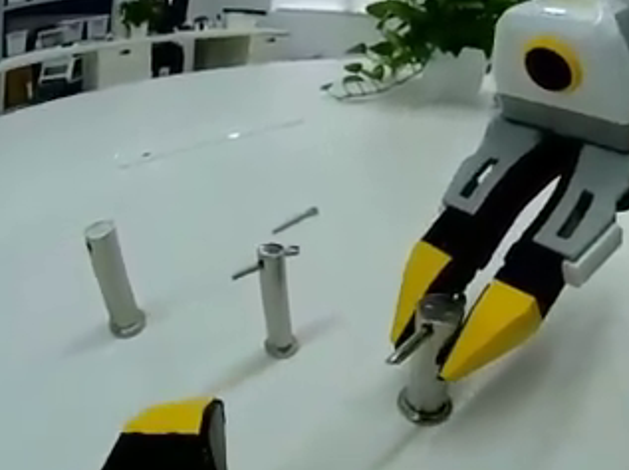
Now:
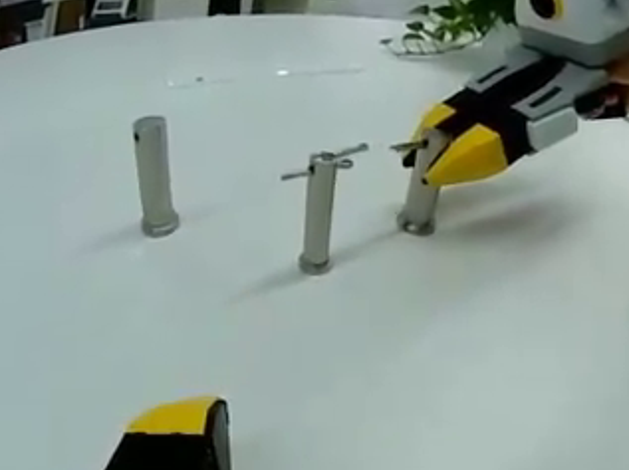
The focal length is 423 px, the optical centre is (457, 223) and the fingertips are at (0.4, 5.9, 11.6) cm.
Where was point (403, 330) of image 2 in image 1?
[375, 403]
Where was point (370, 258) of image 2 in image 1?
[333, 334]
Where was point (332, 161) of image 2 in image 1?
[279, 253]
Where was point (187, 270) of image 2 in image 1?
[157, 367]
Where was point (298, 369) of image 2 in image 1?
[280, 457]
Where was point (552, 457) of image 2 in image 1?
out of view
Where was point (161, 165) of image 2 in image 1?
[117, 270]
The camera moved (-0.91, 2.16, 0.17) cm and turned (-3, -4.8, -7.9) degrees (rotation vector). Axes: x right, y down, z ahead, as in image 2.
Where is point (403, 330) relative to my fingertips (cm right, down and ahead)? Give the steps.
In image 1: (375, 403)
Lens distortion: too large to triangulate
Depth ≈ 19.7 cm
Right of the camera = (x − centre x) × depth / focal length = (403 − 457) × 19.7 / 423 = -2.5 cm
Down from the camera = (y − centre y) × depth / focal length = (330 − 223) × 19.7 / 423 = 5.0 cm
Offset = (right, down, depth) − fingertips = (-2.5, 5.0, 19.7) − (0.4, 5.9, 11.6) = (-2.9, -0.9, 8.1) cm
Between the fingers? no
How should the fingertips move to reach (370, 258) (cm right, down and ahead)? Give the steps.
In image 1: (333, 334)
Lens distortion: too large to triangulate
Depth ≈ 23.6 cm
Right of the camera ≈ -5.0 cm
Down from the camera ≈ 2.0 cm
Offset = (right, down, depth) − fingertips = (-5.0, 2.0, 23.6) − (0.4, 5.9, 11.6) = (-5.4, -3.9, 12.0) cm
Between the fingers? no
